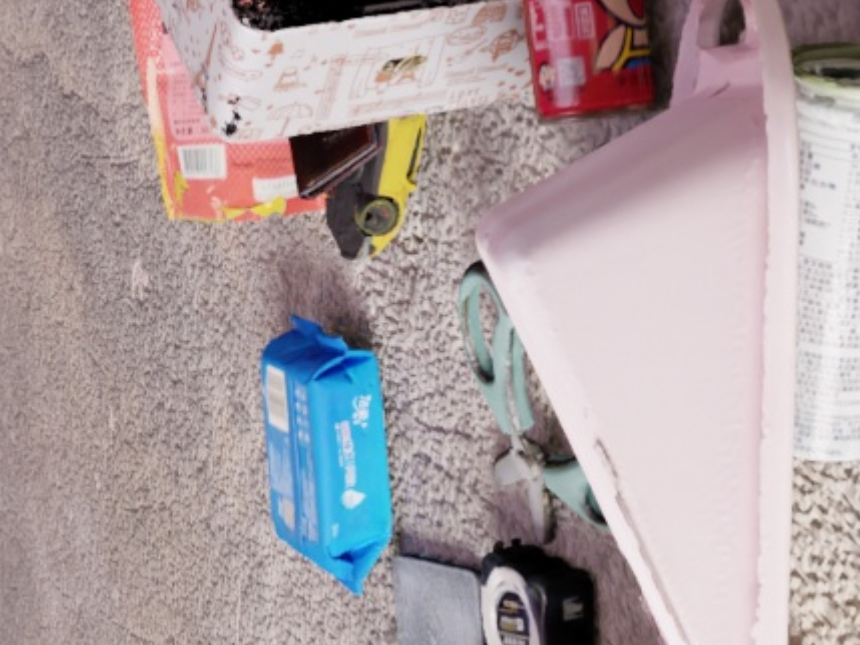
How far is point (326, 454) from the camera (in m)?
1.088
